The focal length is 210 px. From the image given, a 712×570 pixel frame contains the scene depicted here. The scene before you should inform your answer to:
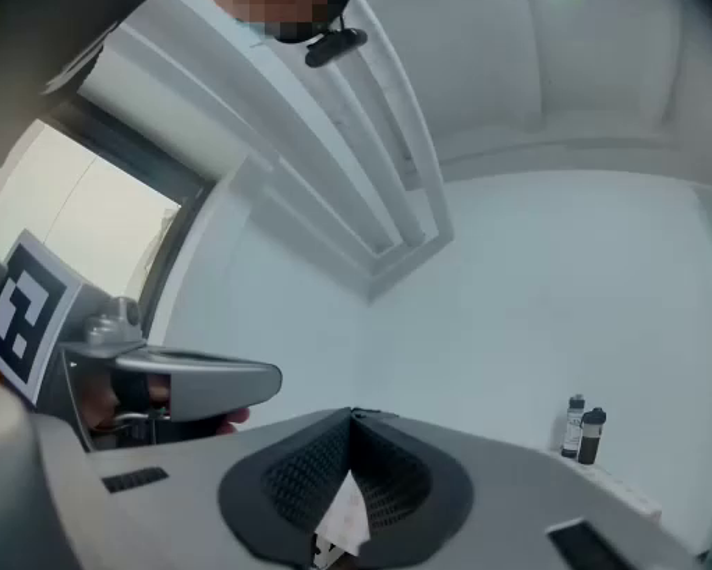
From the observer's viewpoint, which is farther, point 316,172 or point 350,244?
point 350,244

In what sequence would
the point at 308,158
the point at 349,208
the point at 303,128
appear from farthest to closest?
the point at 349,208
the point at 308,158
the point at 303,128

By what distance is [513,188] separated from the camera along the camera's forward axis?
118.1 centimetres

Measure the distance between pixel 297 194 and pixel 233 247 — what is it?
0.553 m

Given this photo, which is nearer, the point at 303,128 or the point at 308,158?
the point at 303,128

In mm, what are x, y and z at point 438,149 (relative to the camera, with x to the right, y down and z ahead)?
(799, -1330, 1829)

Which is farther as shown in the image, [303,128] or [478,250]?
[478,250]

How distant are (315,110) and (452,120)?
63.45 inches

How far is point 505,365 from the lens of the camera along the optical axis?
849 millimetres

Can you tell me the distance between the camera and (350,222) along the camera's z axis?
56.14 inches

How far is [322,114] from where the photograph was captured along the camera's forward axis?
965 millimetres

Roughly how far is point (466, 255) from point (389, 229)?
556mm

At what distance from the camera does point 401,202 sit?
122.0 centimetres

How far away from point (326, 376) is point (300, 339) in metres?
0.271

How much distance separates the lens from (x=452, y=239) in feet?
4.190

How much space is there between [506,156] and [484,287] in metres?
1.273

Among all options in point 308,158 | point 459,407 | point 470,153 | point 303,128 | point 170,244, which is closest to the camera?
point 170,244

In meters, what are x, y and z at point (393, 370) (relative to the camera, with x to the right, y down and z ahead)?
(0.216, 0.480, 1.125)

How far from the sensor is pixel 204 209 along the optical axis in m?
0.772

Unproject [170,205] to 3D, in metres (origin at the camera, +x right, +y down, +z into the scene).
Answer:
(-0.808, -0.368, 0.725)

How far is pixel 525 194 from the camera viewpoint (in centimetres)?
112.0

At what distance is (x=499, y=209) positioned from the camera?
3.883ft

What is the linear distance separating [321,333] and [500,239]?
1.175m
